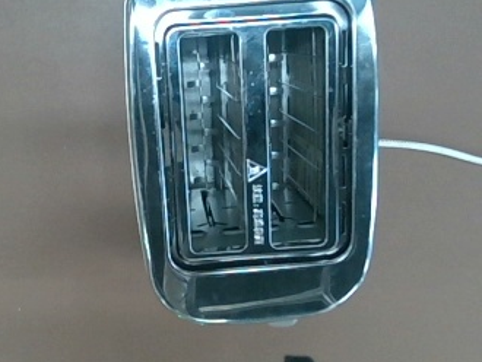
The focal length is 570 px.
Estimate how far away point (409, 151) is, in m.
0.545
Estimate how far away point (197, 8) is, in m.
0.335
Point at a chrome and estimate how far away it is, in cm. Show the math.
Position in the image: (253, 91)
Edges: (130, 130), (375, 120)
Size in pixels = √((375 - 130)² + (130 - 120)²) = 245 px
Physical size ≈ 15.3 cm
Depth = focal length · physical size / size in pixels = 570 · 15.3 / 245 = 35.6 cm
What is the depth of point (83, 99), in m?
0.530
